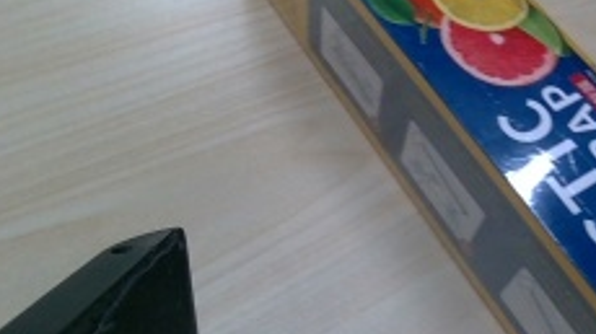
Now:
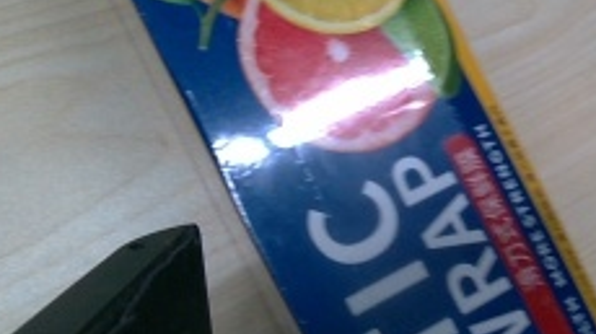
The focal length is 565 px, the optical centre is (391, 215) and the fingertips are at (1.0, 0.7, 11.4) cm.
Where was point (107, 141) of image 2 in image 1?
[330, 155]
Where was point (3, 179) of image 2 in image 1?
[269, 181]
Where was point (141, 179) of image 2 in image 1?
[353, 177]
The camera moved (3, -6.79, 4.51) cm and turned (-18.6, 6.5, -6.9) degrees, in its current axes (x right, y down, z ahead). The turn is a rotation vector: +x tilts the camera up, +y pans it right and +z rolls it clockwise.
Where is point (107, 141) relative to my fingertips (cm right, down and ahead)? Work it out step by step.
Match in image 1: (330, 155)
Lens distortion: small
Corrected for the turn = (330, 155) rotated by (18.6, -6.5, 6.9) degrees = (275, -60)
Disparity in y = -60 − 141 = -201 px
Pixels from centre = -60 − 215 = -275 px
Depth = (focal length × move down − pixels from centre × move ahead) ÷ disparity = (565 × (-6.79) − (-275) × 4.51) ÷ (-201) = (-3836.35 − (-1240.25)) ÷ (-201) = -2596.1 ÷ (-201) = 12.9 cm
Right of the camera = (x − centre x) × depth ÷ focal length = (107 − 391) × 12.9 ÷ 565 = -6.5 cm
Down from the camera = (y − centre y) × depth ÷ focal length = (141 − 215) × 12.9 ÷ 565 = -1.7 cm
Offset = (right, down, depth) − fingertips = (-6.5, -1.7, 12.9) − (1.0, 0.7, 11.4) = (-7.5, -2.4, 1.5) cm
Between the fingers? no
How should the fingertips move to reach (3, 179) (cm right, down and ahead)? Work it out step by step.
Match in image 1: (269, 181)
Lens distortion: small
Corrected for the turn = (269, 181) rotated by (18.6, -6.5, 6.9) degrees = (204, -39)
Disparity in y = -39 − 179 = -218 px
Pixels from centre = -39 − 215 = -254 px
Depth = (focal length × move down − pixels from centre × move ahead) ÷ disparity = (565 × (-6.79) − (-254) × 4.51) ÷ (-218) = (-3836.35 − (-1145.54)) ÷ (-218) = -2690.81 ÷ (-218) = 12.3 cm
Right of the camera = (x − centre x) × depth ÷ focal length = (3 − 391) × 12.3 ÷ 565 = -8.4 cm
Down from the camera = (y − centre y) × depth ÷ focal length = (179 − 215) × 12.3 ÷ 565 = -0.8 cm
Offset = (right, down, depth) − fingertips = (-8.4, -0.8, 12.3) − (1.0, 0.7, 11.4) = (-9.4, -1.5, 0.9) cm
Between the fingers? no
